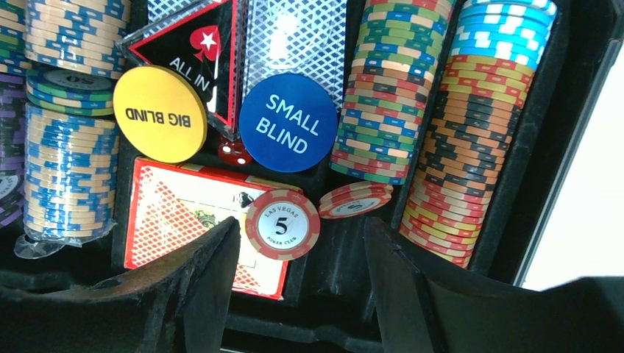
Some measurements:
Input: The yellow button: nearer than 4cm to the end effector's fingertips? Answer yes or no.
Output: No.
